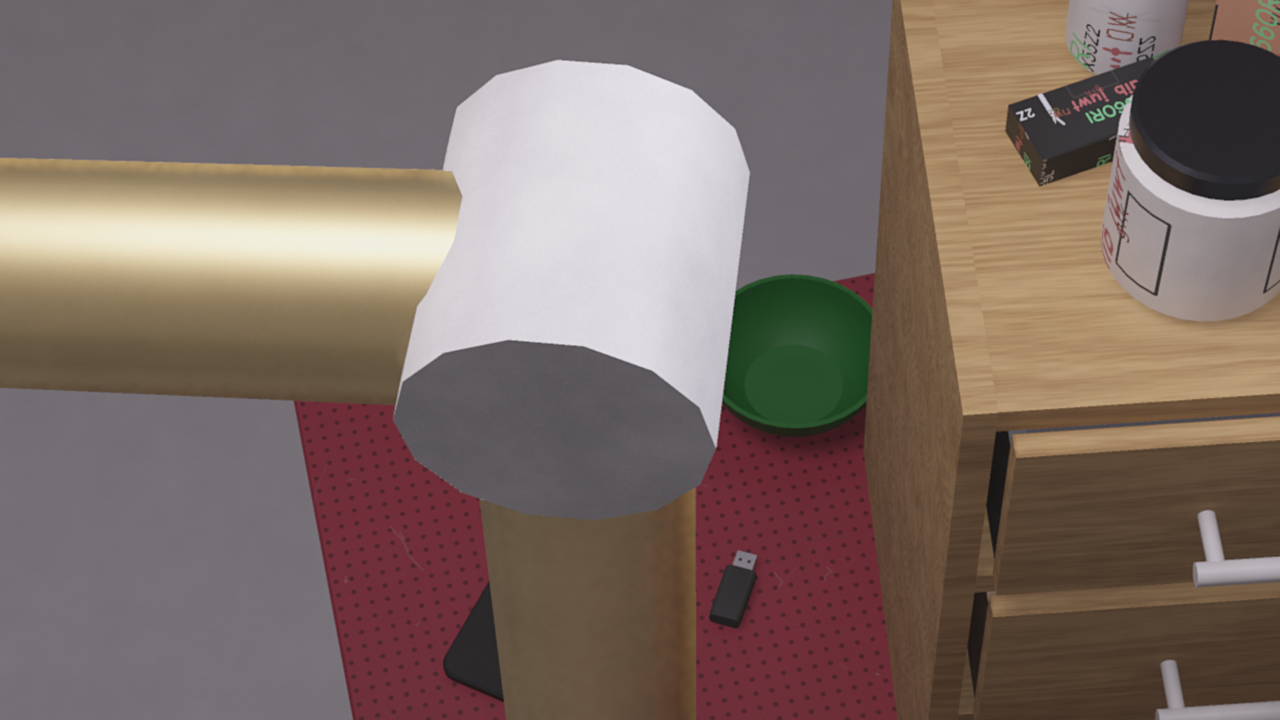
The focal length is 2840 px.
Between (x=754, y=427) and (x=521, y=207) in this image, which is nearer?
(x=521, y=207)

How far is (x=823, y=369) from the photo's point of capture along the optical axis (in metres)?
1.730

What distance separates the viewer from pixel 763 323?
5.697ft

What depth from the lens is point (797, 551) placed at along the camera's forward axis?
1662 millimetres

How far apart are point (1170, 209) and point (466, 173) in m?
0.385

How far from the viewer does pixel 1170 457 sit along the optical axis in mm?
1218

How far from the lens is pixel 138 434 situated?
2517mm

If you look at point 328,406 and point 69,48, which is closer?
point 328,406

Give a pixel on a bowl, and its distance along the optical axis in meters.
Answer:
(797,355), 1.736 meters

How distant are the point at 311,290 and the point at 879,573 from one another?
814 mm

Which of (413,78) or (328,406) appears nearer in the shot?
(328,406)

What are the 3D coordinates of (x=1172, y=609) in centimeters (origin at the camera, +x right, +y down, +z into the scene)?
(24.9, 11.7, 132.8)

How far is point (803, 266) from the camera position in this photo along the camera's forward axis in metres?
2.600

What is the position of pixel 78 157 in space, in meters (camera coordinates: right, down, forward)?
(-0.534, -0.193, 2.699)

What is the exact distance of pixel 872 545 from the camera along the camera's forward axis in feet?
5.454

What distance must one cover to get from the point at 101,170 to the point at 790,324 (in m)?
0.861

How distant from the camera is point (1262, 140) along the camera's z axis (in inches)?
45.53

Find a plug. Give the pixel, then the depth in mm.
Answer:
(734, 591), 1635 mm

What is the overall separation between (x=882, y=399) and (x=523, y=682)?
53.0cm
